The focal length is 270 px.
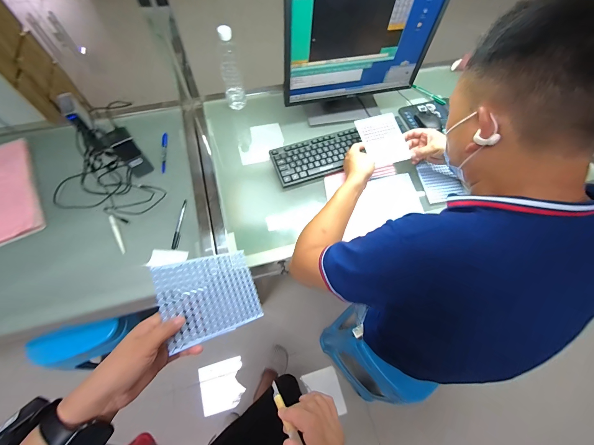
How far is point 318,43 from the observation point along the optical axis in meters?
0.640

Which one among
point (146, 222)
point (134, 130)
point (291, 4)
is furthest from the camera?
point (134, 130)

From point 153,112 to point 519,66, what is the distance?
2.833 ft

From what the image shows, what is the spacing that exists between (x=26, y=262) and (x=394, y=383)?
1.068 meters

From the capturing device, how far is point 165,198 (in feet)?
2.255

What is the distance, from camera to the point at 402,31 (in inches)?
26.14

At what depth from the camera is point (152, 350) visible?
316 mm

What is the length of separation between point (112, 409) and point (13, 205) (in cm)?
62.8

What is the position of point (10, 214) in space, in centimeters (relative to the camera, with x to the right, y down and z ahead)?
(-67.2, -1.9, 62.5)

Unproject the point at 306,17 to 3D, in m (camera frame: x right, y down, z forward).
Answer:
(0.021, -0.448, 0.583)

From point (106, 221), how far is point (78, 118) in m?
0.258

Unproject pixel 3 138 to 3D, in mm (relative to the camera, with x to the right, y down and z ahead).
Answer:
(-818, -236, 742)

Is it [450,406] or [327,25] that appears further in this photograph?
[450,406]

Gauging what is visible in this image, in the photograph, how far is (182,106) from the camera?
0.829 m

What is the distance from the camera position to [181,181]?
0.724 m

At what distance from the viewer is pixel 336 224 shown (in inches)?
24.60

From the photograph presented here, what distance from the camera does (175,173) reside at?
2.411 feet

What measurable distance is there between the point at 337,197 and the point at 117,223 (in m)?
0.539

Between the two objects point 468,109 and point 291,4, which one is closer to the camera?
point 468,109

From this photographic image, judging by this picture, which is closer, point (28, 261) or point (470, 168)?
point (470, 168)

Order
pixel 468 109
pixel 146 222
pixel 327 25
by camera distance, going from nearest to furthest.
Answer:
pixel 468 109
pixel 327 25
pixel 146 222

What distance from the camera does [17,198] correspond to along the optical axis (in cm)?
64.4

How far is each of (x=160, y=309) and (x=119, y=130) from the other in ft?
1.590
